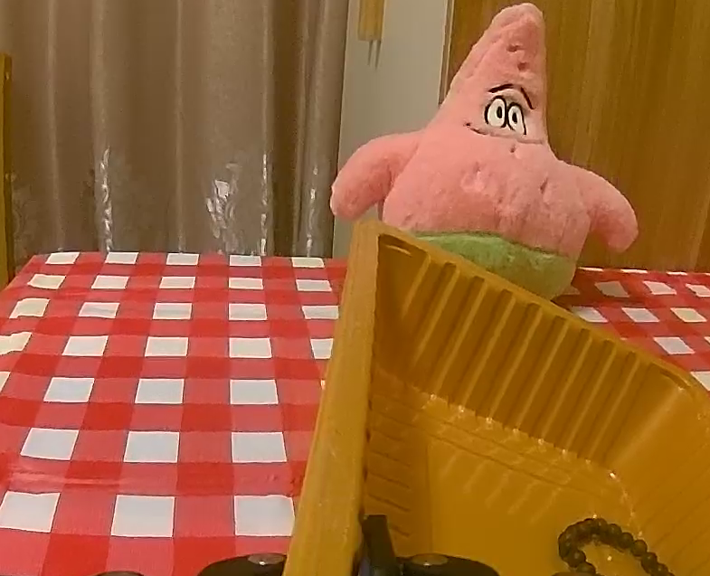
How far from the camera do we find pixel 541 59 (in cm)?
51.3

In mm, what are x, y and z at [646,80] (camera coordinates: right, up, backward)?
(275, 203, -582)

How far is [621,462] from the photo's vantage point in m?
0.338

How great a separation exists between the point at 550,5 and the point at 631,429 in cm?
38.9

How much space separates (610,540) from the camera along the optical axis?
0.275 meters

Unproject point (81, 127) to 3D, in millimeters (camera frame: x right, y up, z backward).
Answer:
(-573, 352, -1324)

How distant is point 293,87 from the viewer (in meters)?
1.357

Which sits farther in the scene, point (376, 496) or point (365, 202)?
point (365, 202)

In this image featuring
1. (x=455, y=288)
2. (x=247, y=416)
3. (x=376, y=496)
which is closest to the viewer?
(x=376, y=496)

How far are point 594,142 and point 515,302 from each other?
0.340 metres

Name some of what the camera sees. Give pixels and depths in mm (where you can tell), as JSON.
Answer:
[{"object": "dark bead bracelet", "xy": [618, 539]}, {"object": "yellow plastic tray", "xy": [515, 370], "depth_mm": 334}, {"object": "pink star plush", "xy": [497, 171], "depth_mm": 473}]

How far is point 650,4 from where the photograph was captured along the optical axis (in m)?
0.555

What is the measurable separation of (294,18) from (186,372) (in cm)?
109.0

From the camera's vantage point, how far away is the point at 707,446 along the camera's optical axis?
0.286 meters

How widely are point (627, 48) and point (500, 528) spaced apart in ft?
1.600

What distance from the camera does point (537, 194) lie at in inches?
18.68

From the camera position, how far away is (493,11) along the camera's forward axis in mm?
545

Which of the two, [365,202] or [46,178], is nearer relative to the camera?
[365,202]
